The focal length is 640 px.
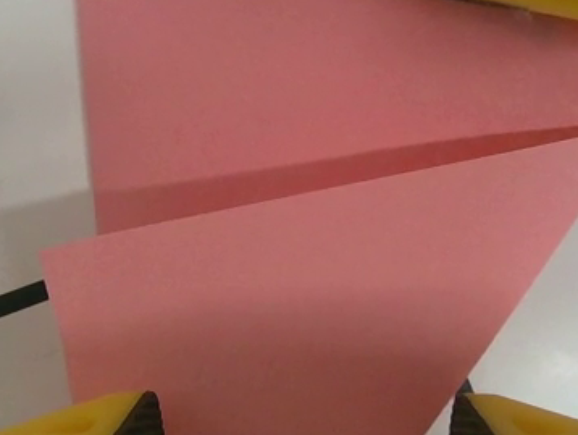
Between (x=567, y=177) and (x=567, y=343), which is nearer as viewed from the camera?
(x=567, y=177)

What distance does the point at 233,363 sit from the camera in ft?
0.35

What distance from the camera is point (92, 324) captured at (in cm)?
10.7

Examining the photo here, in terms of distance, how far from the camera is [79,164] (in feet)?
0.42

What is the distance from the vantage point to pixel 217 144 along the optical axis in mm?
127

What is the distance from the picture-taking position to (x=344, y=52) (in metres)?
0.12

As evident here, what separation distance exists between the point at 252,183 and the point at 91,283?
0.118 feet

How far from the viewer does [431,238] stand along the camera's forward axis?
108 millimetres

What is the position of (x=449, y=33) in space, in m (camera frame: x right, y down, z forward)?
(0.029, -0.034, 0.115)

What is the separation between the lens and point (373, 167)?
119 mm

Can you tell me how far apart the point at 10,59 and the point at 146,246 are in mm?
53

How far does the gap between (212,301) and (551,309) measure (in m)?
0.07

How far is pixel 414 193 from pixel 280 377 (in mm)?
38

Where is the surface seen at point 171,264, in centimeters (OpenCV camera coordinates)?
(-2.0, 0.8, 10.8)

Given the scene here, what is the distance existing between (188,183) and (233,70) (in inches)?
0.97

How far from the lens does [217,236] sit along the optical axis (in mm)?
108

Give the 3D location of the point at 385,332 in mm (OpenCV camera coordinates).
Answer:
(16, 19, 108)

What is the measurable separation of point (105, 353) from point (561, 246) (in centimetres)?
9.5

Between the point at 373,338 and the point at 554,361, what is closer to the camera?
the point at 373,338

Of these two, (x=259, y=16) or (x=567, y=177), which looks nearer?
(x=567, y=177)

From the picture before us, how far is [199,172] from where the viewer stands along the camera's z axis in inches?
4.98
